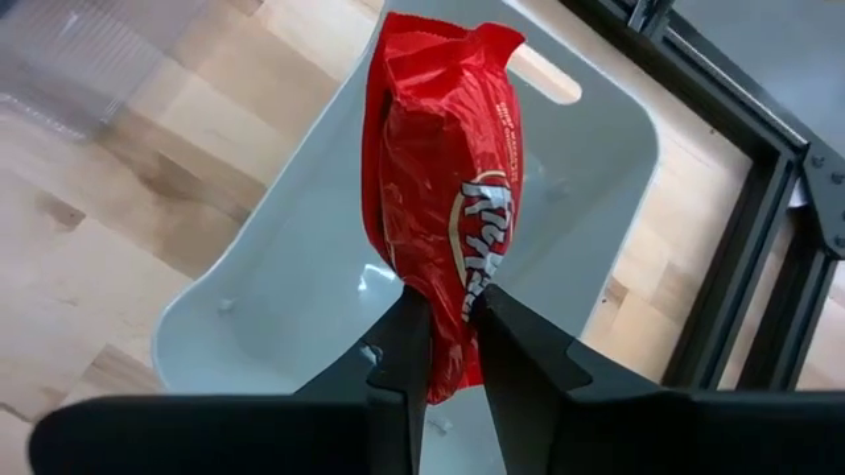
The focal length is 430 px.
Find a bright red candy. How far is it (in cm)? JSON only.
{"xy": [441, 153], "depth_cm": 8.8}
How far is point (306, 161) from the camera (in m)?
0.20
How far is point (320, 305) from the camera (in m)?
0.22
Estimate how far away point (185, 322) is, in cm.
14.4
